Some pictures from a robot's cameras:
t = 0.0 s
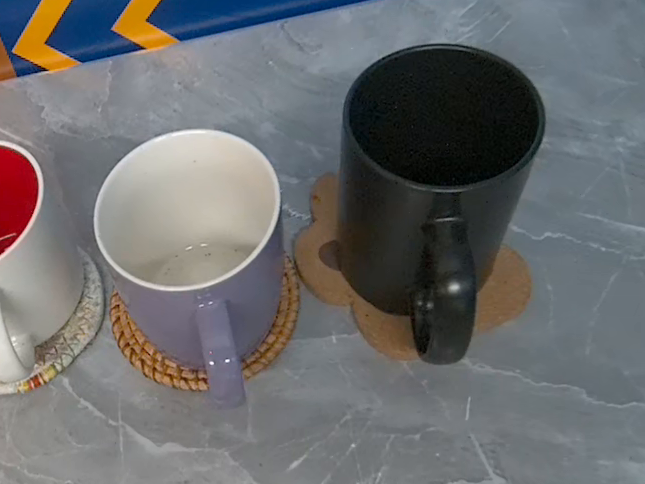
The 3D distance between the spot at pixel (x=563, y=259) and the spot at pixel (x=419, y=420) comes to 11.7 cm.
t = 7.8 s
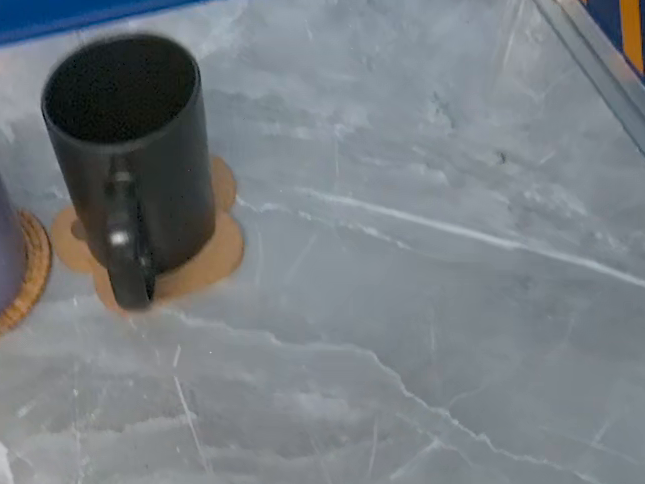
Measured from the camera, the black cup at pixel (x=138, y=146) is 30.0 cm away.
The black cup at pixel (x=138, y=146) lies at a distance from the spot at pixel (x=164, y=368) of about 11.4 cm.
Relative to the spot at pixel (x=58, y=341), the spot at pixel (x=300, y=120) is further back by 10.9 cm.
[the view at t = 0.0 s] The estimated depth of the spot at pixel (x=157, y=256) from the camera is 36.7 cm.
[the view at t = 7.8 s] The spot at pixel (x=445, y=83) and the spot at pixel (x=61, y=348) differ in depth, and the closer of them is the spot at pixel (x=61, y=348).
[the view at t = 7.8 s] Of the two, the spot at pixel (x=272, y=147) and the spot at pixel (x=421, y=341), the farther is the spot at pixel (x=272, y=147).
